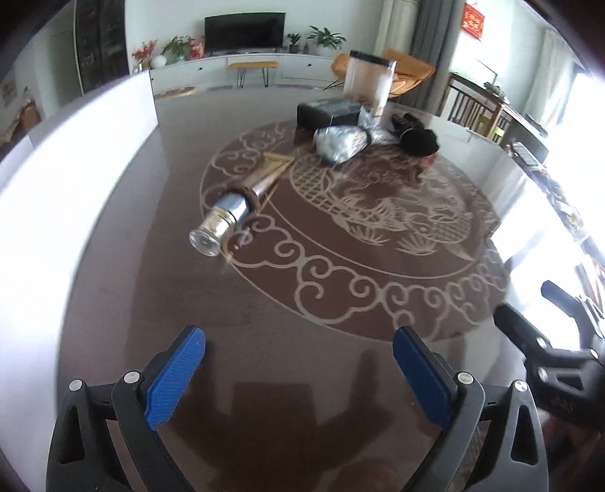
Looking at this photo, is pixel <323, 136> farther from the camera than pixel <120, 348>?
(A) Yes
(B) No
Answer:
(A)
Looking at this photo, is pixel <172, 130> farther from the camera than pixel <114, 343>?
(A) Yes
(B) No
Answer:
(A)
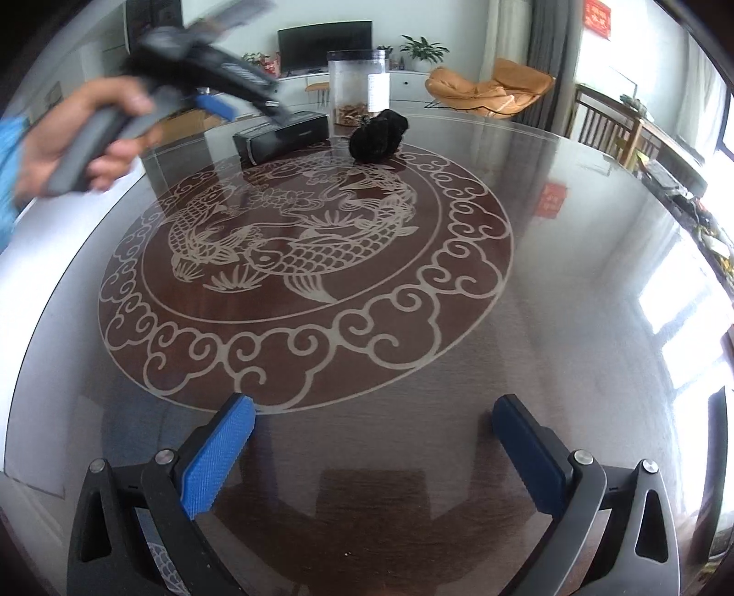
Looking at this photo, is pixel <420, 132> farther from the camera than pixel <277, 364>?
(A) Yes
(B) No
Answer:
(A)
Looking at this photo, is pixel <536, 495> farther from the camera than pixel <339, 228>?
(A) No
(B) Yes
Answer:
(A)
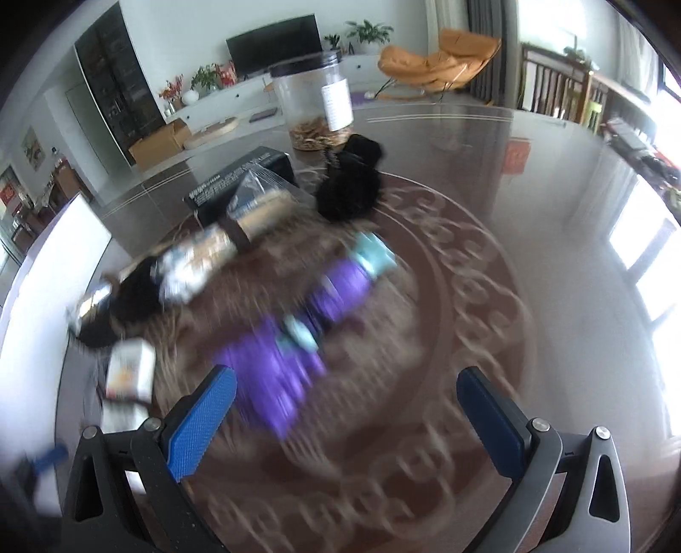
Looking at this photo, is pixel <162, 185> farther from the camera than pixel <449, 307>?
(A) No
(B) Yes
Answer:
(B)
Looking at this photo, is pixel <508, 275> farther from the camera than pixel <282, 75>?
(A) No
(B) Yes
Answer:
(A)
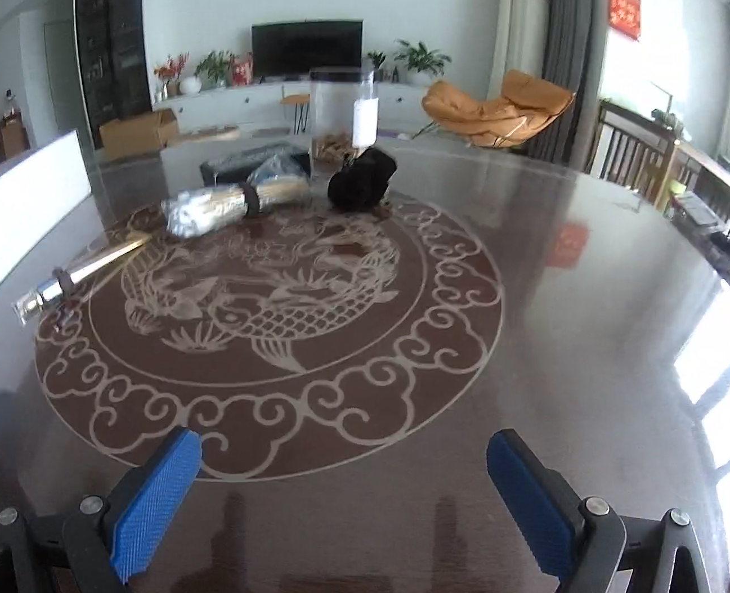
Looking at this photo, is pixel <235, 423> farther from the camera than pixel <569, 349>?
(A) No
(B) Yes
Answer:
(A)
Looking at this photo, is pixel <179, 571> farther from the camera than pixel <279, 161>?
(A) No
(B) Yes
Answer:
(A)
